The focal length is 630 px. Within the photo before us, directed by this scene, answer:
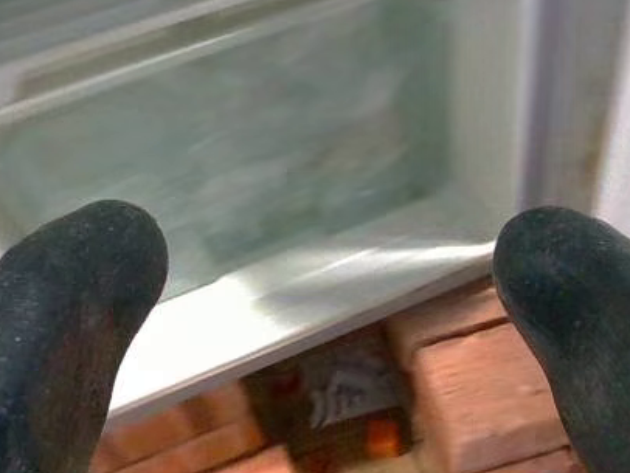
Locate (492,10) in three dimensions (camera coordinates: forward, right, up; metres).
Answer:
(0.430, 0.123, 0.157)

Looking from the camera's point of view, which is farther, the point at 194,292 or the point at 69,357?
the point at 194,292

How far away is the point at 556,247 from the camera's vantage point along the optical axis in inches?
3.47

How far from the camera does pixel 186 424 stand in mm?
592

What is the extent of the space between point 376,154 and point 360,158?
15 mm

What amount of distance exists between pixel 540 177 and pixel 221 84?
253mm

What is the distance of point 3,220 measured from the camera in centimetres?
45.8

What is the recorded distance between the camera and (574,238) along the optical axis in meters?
0.087

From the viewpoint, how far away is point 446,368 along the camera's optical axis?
55.8 centimetres

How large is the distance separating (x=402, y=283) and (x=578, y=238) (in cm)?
47.7

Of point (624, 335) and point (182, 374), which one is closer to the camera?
point (624, 335)

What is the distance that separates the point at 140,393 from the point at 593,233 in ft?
1.620

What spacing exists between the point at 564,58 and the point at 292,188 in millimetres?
248

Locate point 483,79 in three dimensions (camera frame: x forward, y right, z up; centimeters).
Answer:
(47.9, 12.9, 12.0)

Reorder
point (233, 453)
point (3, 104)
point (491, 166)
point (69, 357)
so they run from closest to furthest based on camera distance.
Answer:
point (69, 357) < point (3, 104) < point (491, 166) < point (233, 453)

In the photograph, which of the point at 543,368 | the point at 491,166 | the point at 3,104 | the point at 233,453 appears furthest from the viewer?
the point at 233,453

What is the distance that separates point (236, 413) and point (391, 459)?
0.652 ft

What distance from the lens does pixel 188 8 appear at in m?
0.419

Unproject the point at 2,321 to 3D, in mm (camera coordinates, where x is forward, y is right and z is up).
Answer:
(64, -32, -9)

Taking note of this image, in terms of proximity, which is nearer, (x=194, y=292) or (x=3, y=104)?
(x=3, y=104)

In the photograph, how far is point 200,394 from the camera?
1.871ft

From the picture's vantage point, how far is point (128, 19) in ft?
1.395

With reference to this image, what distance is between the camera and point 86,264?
0.078 m
